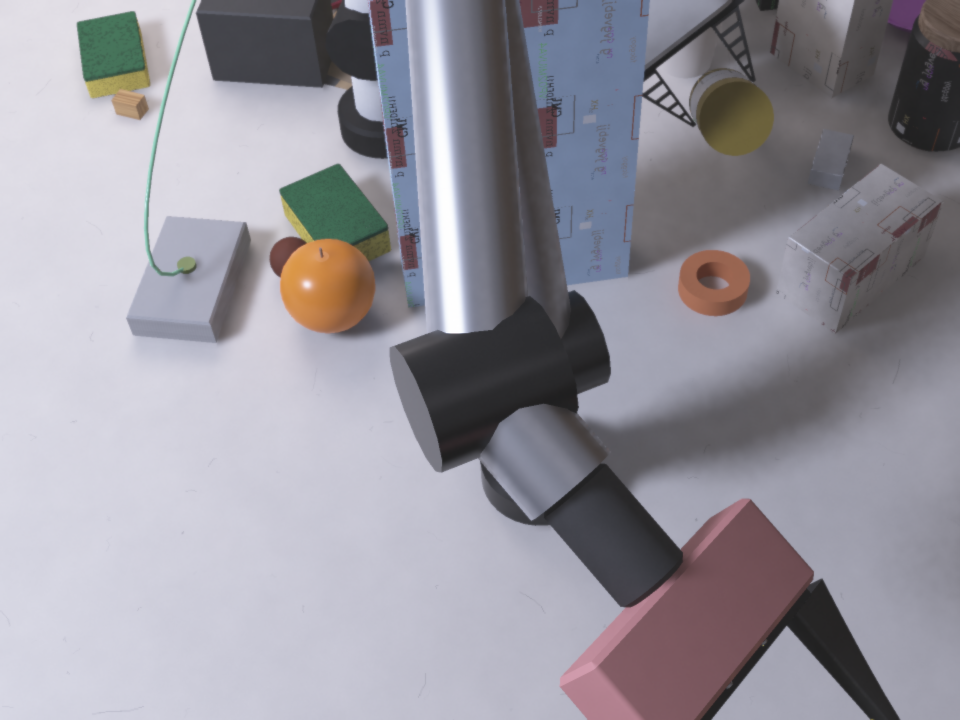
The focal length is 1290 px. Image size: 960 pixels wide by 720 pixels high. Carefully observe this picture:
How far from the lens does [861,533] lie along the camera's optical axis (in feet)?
3.226

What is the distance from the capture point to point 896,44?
4.364 feet

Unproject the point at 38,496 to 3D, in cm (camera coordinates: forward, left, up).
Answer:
(103.2, 35.3, -10.9)

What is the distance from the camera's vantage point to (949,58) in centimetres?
114.2

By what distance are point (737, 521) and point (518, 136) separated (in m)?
0.270

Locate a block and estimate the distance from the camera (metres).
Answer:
[130, 104], 1.290 metres

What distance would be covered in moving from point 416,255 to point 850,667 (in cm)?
53.7

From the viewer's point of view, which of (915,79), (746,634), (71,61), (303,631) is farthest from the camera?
(71,61)

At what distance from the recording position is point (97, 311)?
1.149m

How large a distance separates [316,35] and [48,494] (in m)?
0.527

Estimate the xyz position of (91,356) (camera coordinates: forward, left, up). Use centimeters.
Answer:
(111.8, 33.7, 0.3)

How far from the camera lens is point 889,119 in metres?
1.246

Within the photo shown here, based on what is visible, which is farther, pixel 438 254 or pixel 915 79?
pixel 915 79

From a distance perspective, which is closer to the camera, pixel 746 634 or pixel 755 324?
pixel 746 634

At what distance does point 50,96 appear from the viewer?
1.331 meters

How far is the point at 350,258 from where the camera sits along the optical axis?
3.552 feet

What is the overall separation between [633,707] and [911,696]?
386 mm

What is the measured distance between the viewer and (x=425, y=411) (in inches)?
25.03
